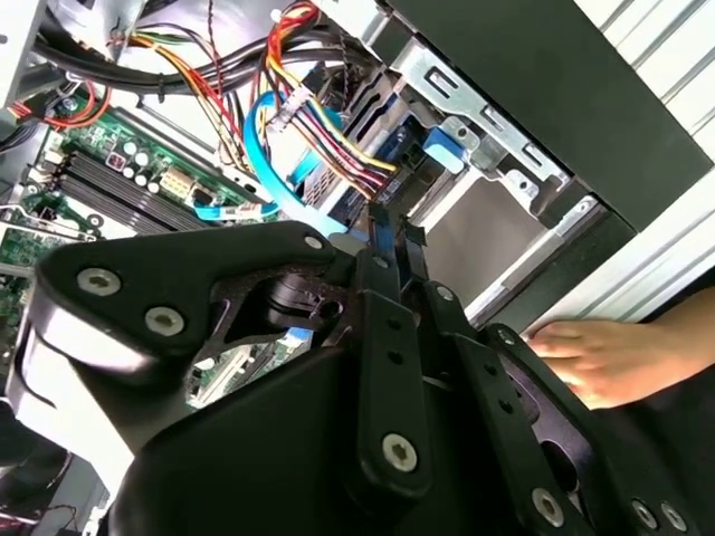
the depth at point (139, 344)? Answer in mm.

Approximately 64 millimetres

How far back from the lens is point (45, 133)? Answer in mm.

Approximately 295 millimetres

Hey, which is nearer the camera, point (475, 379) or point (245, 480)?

Point (245, 480)

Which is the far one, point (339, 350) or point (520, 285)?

Point (520, 285)

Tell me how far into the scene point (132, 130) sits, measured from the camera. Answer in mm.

Approximately 303 millimetres

